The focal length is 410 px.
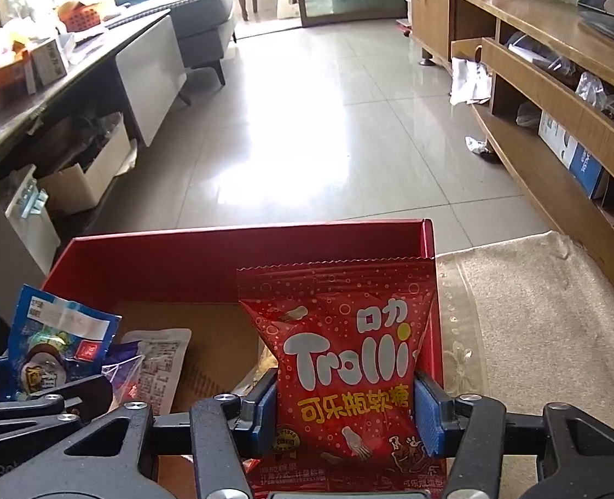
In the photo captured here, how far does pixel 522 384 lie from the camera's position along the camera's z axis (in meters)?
0.214

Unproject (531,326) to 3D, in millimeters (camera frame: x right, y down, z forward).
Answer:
(150, 50, 241)

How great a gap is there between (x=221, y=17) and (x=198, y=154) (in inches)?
26.66

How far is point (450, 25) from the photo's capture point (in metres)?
1.009

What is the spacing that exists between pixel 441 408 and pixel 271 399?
4.9 cm

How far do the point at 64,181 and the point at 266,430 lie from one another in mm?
774

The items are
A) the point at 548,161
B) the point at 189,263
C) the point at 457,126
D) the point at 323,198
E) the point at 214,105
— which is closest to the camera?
the point at 189,263

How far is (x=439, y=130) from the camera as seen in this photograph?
1.019 meters

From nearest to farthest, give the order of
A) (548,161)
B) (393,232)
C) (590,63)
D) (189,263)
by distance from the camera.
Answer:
(393,232)
(189,263)
(590,63)
(548,161)

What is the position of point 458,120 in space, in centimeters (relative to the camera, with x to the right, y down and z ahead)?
(41.5, -37.3, 105.5)

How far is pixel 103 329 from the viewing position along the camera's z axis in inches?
7.31

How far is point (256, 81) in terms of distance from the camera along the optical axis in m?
1.529

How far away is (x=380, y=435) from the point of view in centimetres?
11.8

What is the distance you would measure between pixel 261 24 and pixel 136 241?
2.708 m

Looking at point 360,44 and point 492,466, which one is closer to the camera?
point 492,466

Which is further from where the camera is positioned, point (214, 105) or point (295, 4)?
point (295, 4)

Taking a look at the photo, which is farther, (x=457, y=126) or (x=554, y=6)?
(x=457, y=126)

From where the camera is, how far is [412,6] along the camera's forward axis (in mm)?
1308

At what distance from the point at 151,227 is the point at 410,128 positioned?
0.701 metres

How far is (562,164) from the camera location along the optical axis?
0.632m

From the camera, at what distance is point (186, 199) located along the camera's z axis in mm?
945

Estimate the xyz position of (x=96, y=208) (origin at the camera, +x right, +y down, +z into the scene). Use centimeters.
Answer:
(-42.8, -9.0, 74.7)

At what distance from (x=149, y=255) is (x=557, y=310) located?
298 mm
